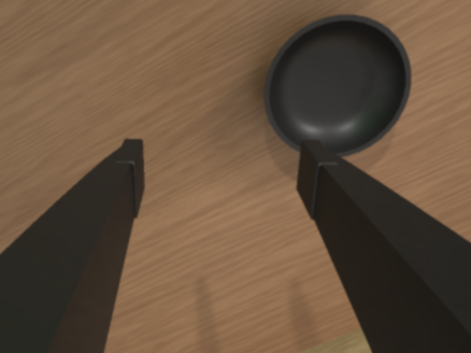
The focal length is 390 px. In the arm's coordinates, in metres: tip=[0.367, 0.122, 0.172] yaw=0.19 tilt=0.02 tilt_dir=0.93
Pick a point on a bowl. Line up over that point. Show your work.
Bowl: at (338, 84)
Where the gripper would land: (208, 95)
Error right in the image: about 0.076 m
Error up in the image: about 0.008 m
Image right, in the arm's axes = (cos(yaw), sin(yaw)) = (cos(0.19), sin(0.19)) = (0.982, 0.189)
Image up, in the arm's axes = (-sin(yaw), cos(yaw)) = (-0.189, 0.982)
Move = error right * image right + error up * image up = 0.076 * (0.982, 0.189) + 0.008 * (-0.189, 0.982) = (0.073, 0.022) m
Goal = tip + move = (0.367, 0.122) + (0.073, 0.022) = (0.440, 0.144) m
Length of the move = sqrt(0.073^2 + 0.022^2) = 0.076 m
Lined up before moving (within 0.02 m)? 0.076 >= 0.02, so no
